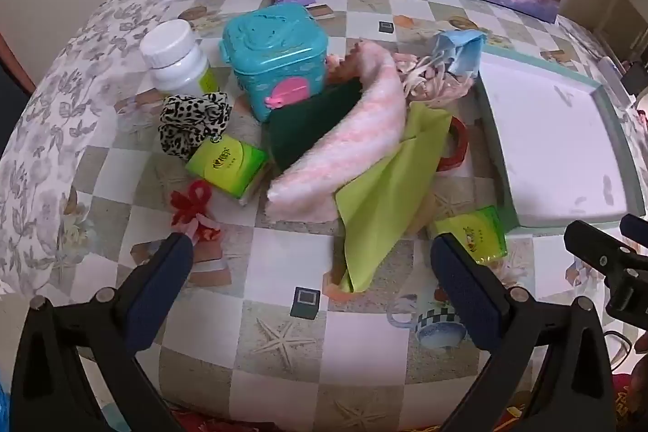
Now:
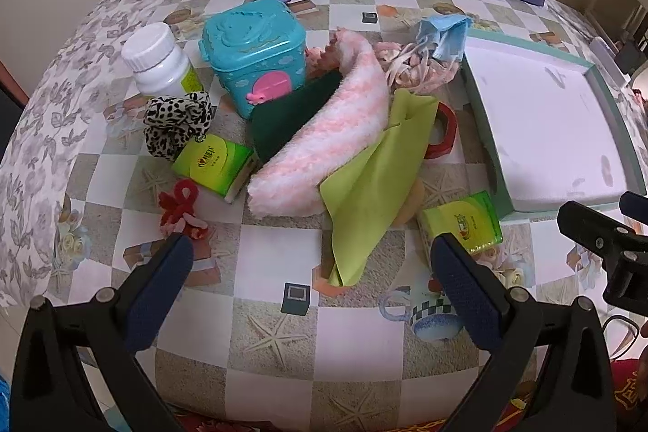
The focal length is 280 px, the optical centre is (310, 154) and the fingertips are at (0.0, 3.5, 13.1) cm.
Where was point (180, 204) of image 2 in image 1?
[194, 204]
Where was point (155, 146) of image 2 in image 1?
[170, 145]
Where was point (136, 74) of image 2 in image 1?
[153, 70]
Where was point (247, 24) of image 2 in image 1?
[270, 28]
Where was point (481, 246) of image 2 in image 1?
[486, 258]
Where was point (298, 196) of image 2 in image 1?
[316, 203]
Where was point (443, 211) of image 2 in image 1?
[452, 223]
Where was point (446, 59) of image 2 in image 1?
[462, 74]
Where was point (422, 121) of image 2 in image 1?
[436, 135]
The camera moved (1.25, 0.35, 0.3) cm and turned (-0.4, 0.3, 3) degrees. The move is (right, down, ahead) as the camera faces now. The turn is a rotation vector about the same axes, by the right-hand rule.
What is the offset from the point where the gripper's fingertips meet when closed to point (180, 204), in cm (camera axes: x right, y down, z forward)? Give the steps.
Same point in image 1: (194, 204)
Lens distortion: too large to triangulate
Depth by eye ≈ 21.2 cm
Right of the camera ≈ -10.8 cm
Down from the camera ≈ 4.1 cm
From the fingertips = (right, down, depth) - fingertips = (-10.8, 4.1, 21.2) - (0.0, 3.5, 13.1) = (-10.8, 0.6, 8.1) cm
Between the fingers? no
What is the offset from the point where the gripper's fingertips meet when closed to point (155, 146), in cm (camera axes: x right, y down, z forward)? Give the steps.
Same point in image 1: (170, 145)
Lens distortion: too large to triangulate
Depth by eye ≈ 22.6 cm
Right of the camera ≈ -14.0 cm
Down from the camera ≈ -0.7 cm
From the fingertips = (right, down, depth) - fingertips = (-14.0, -0.7, 22.6) - (0.0, 3.5, 13.1) = (-14.0, -4.2, 9.5) cm
Between the fingers? no
